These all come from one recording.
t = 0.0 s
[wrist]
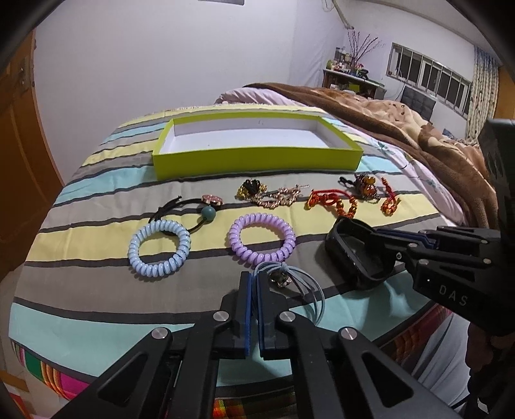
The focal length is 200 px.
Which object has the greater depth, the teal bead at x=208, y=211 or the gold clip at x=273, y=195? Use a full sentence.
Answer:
From the camera's viewpoint, the farther of the teal bead at x=208, y=211 and the gold clip at x=273, y=195 is the gold clip.
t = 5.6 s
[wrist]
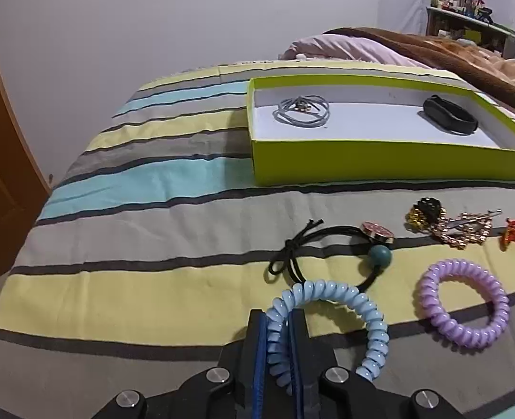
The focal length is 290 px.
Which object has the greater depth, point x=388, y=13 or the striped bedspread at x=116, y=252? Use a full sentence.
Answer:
Comparing point x=388, y=13 with the striped bedspread at x=116, y=252, the object at greater depth is point x=388, y=13.
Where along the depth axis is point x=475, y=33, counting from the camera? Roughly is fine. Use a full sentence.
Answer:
The camera depth at point x=475, y=33 is 159 cm.
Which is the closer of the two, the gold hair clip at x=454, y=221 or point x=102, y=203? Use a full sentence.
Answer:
The nearer to the camera, of the gold hair clip at x=454, y=221 and point x=102, y=203, is the gold hair clip at x=454, y=221.
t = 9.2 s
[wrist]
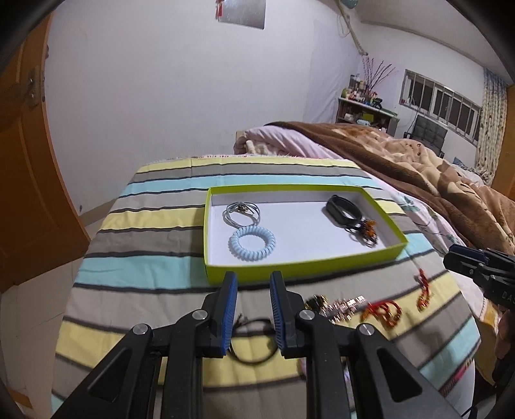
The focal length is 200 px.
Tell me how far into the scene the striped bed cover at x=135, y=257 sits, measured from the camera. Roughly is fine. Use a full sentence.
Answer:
The depth of the striped bed cover at x=135, y=257 is 22 cm.
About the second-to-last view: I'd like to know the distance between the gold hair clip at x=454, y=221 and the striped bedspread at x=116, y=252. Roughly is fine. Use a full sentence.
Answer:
distance from the gold hair clip at x=454, y=221 to the striped bedspread at x=116, y=252 is roughly 22 cm
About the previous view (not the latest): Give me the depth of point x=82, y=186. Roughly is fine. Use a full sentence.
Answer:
Point x=82, y=186 sits 23 cm from the camera.
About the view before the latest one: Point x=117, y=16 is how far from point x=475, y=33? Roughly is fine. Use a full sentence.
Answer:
Point x=117, y=16 lies at a distance from point x=475, y=33 of about 251 cm.
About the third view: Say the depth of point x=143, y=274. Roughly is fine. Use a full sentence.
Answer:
Along the camera's viewing axis, point x=143, y=274 is 20 cm out.
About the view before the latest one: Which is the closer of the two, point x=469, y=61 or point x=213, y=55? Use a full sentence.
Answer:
Comparing how far point x=469, y=61 and point x=213, y=55 are from the camera, the nearer is point x=469, y=61.
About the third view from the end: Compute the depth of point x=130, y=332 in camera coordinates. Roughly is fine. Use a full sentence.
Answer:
Along the camera's viewing axis, point x=130, y=332 is 10 cm out.
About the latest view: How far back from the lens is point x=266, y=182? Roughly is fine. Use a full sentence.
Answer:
The z-distance from the camera to point x=266, y=182 is 38 cm.
